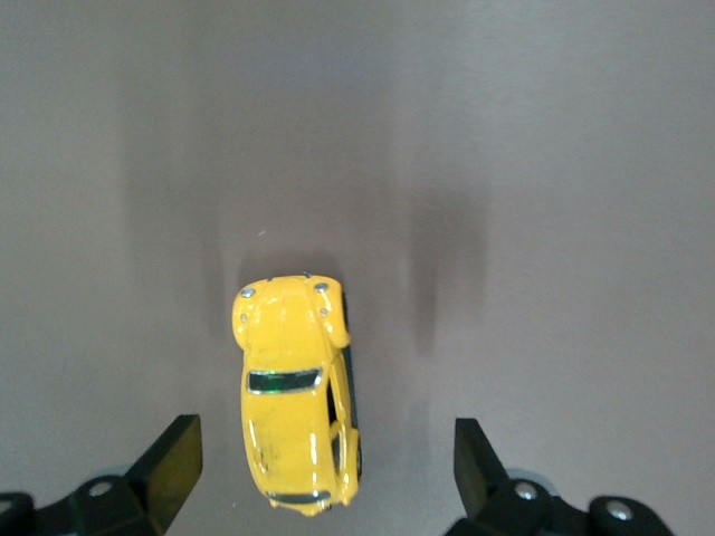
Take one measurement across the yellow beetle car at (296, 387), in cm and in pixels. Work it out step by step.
Physical size ~ 9.6 cm
Edges: (285, 275), (309, 514)
Apparent size = sqrt((309 - 285)**2 + (514 - 275)**2) = 240 px
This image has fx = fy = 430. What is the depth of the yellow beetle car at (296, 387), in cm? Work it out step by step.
Distance = focal length * physical size / apparent size = 430 * 9.6 / 240 = 17.2 cm
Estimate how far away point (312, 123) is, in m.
0.179
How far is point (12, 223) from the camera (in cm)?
19.6
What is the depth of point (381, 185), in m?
0.180
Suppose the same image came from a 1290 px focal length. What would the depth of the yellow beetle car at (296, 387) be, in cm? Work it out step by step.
Distance = focal length * physical size / apparent size = 1290 * 9.6 / 240 = 51.6 cm
